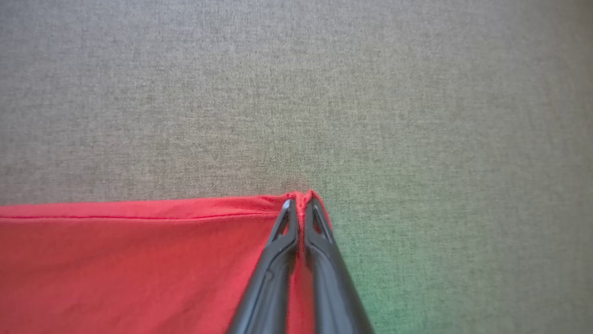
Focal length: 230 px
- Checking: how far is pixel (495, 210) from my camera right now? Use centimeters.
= 10.9
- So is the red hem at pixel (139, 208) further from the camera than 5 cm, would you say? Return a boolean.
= True
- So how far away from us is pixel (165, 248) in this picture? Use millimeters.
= 95
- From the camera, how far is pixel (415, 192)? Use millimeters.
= 107
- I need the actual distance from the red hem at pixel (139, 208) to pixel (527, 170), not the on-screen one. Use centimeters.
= 18.6
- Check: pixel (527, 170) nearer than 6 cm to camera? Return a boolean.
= False
